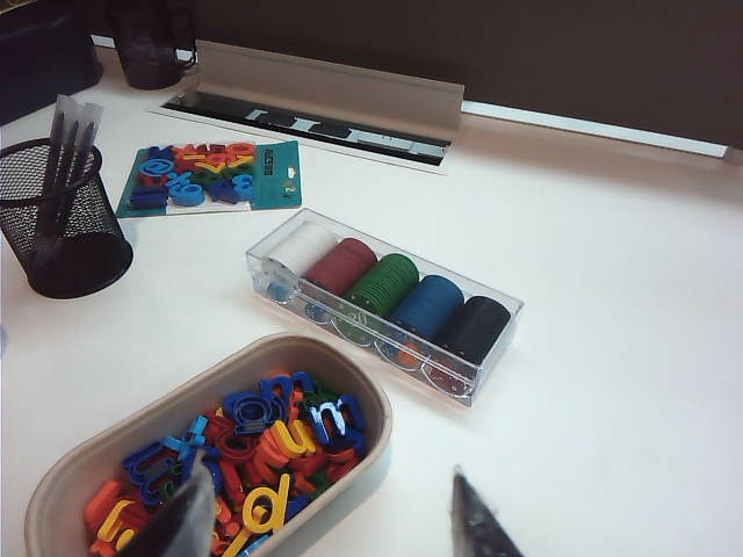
### left or right for the container at column 57, row 222
left

### Estimate the distance between the camera and the container at column 57, row 222. Give it in centimetres. No need to be exact. Leave out the unit.
39

